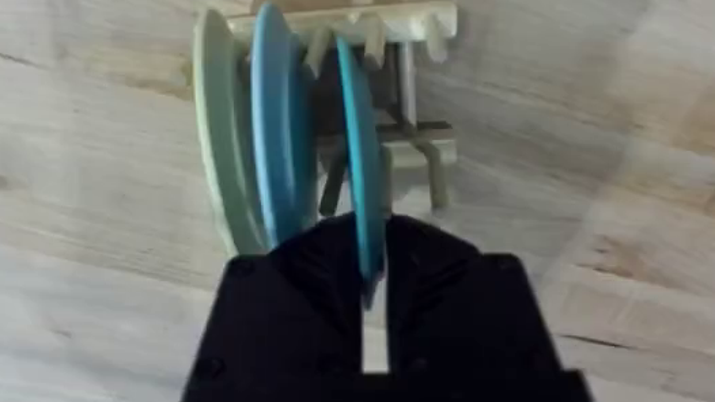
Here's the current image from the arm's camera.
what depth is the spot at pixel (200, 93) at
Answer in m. Approximately 0.164 meters
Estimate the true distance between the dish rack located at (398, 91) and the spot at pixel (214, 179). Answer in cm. Approximately 12.6 centimeters
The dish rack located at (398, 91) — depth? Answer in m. Approximately 0.260 meters
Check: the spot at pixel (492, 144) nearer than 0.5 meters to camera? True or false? True
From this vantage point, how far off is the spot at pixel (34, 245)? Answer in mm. Approximately 339 millimeters
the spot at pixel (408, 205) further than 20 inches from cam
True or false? False
